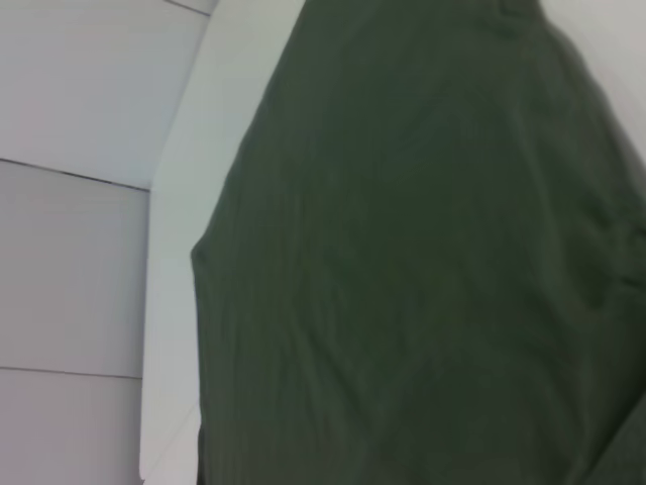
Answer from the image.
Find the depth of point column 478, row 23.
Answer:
0.307 m.
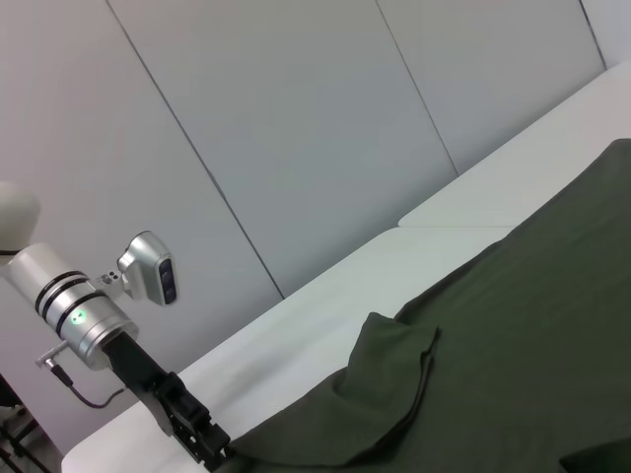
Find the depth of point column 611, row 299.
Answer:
0.477 m.
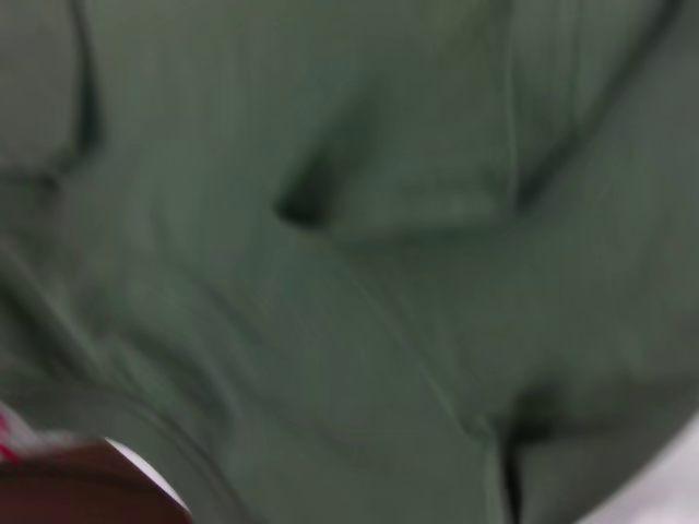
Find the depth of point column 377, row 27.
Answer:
0.262 m.
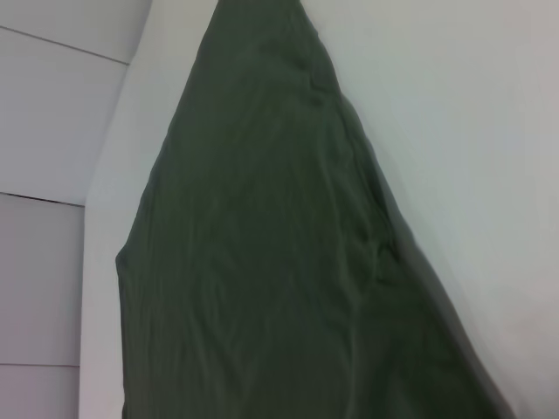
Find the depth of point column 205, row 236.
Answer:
0.498 m.
